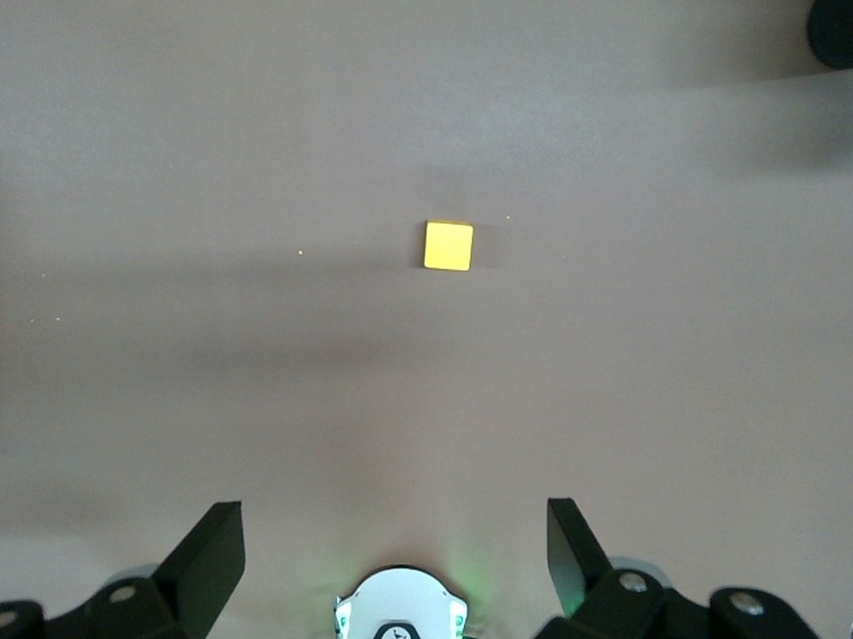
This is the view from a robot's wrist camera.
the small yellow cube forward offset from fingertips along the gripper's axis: 16.4 inches.
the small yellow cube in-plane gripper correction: 1.4 inches to the right, 4.0 inches up.
